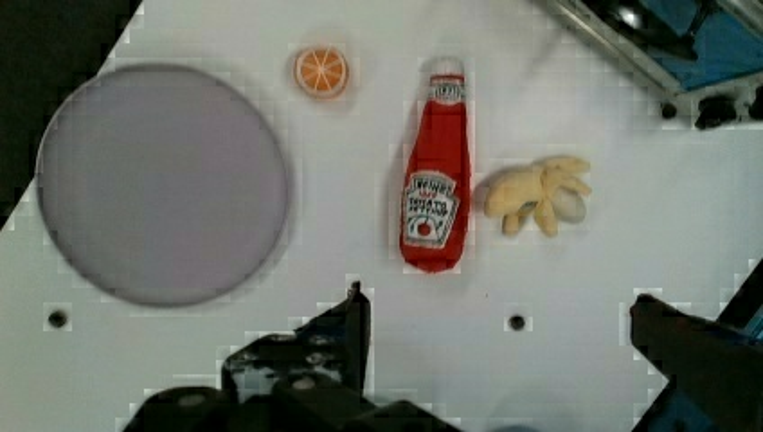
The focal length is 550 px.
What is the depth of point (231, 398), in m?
0.100
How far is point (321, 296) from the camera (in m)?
0.484
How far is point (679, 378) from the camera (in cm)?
14.6
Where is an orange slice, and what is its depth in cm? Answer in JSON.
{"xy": [321, 74], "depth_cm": 46.7}
